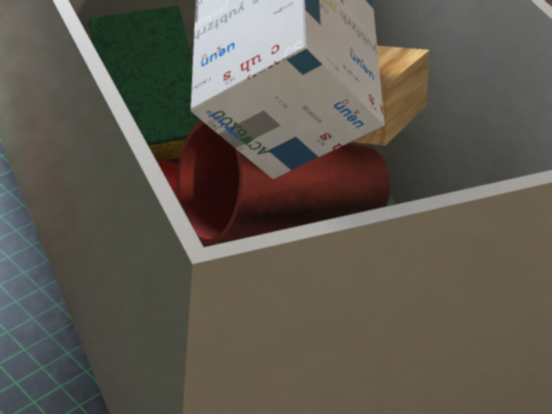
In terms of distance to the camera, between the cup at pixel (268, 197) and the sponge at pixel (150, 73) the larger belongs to the sponge.
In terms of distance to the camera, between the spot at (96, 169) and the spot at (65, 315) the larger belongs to the spot at (65, 315).
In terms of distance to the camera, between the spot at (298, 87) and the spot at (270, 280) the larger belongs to the spot at (298, 87).
